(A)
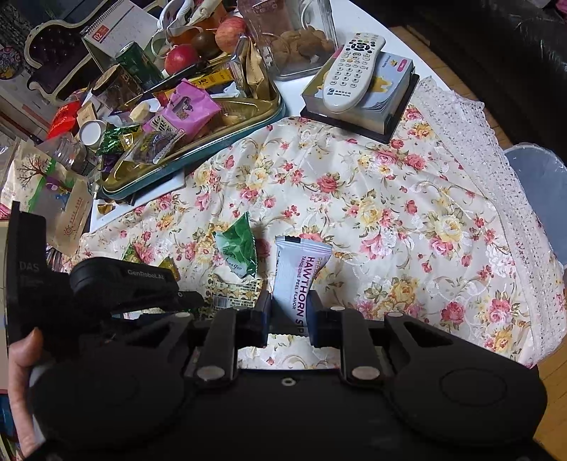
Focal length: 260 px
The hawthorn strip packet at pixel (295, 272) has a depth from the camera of 14.1 cm.
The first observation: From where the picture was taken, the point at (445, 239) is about 23.6 cm away.
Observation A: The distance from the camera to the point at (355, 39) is 28.8 cm.
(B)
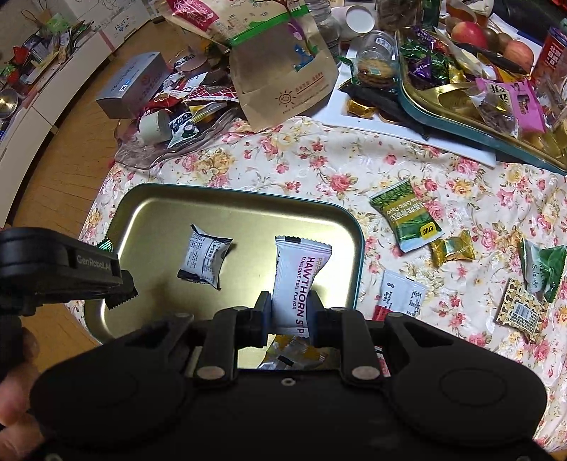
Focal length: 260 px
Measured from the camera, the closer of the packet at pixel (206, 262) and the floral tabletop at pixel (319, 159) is the packet.
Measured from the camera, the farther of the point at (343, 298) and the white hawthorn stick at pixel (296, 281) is the point at (343, 298).
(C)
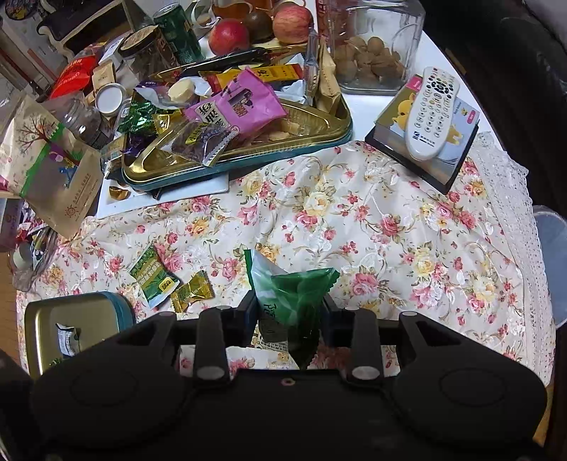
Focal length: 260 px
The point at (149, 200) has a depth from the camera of 31.4 cm.
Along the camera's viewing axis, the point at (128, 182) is 28.1 cm out.
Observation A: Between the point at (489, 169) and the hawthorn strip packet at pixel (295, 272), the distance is 26.7 cm.
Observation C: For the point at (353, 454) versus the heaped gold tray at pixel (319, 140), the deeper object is the heaped gold tray at pixel (319, 140).
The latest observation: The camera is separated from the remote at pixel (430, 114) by 24.6 cm.
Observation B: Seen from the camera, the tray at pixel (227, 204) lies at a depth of 29.4 cm.
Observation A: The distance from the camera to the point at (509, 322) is 18.5 cm.
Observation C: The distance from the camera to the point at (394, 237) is 27.5 cm.
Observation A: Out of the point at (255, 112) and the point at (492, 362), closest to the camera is the point at (492, 362).
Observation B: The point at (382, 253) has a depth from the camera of 25.0 cm.
